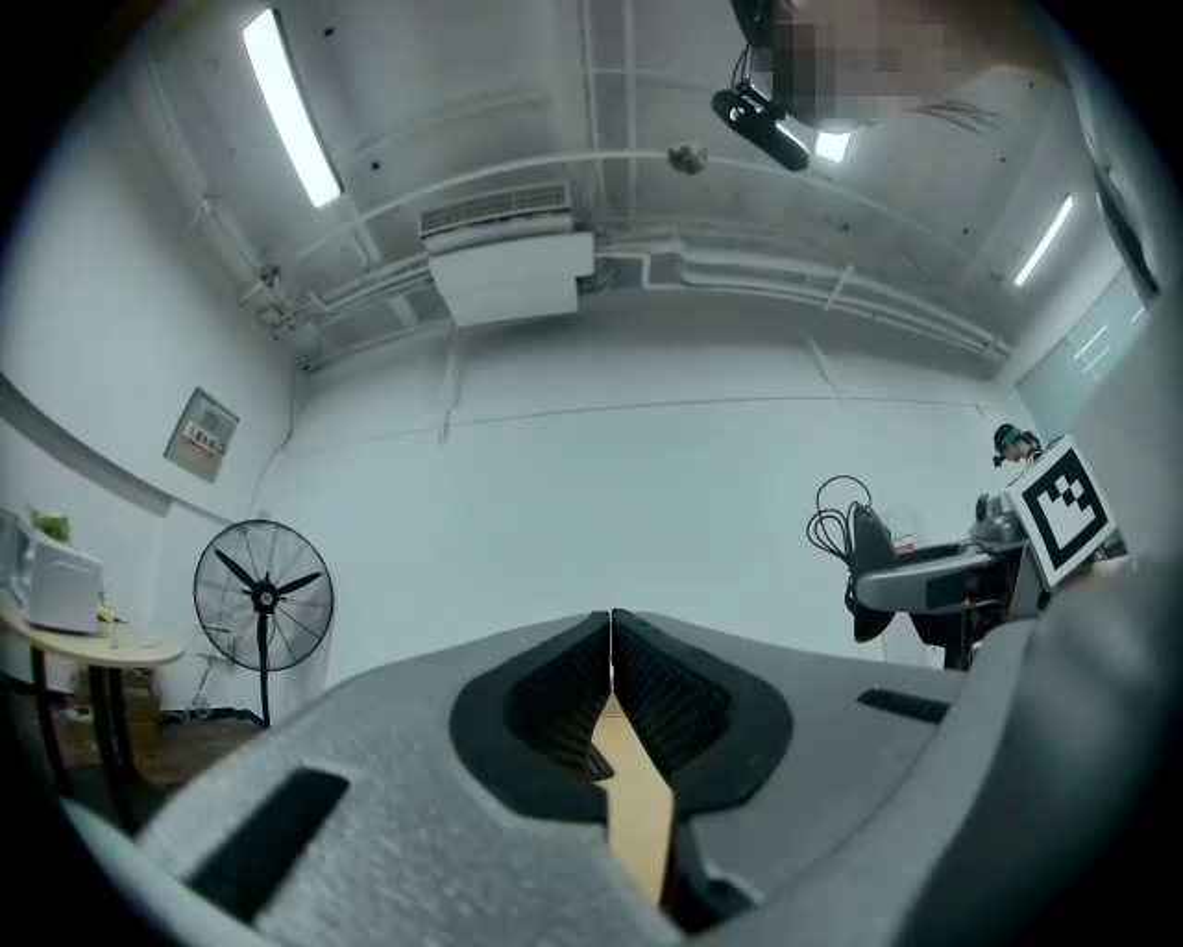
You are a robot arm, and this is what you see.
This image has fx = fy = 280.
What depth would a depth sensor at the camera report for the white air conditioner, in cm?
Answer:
127.9
